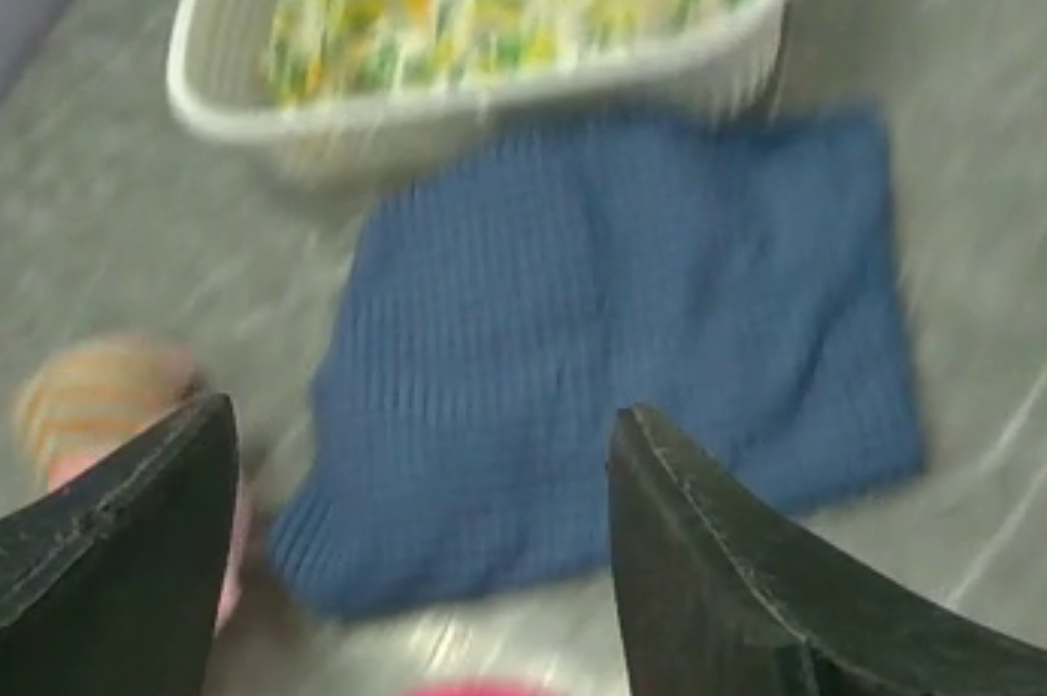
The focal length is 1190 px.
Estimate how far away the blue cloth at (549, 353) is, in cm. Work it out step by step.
Physical size ≈ 27.4 cm
Edges: (314, 400), (896, 284)
Size in the image = √((896 - 314)² + (400 - 284)²) = 593 px
Distance from the camera = focal length × physical size / size in the image = 1190 × 27.4 / 593 = 55.0 cm
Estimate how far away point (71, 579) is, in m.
0.089
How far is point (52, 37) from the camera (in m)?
0.890
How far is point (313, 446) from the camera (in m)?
0.610
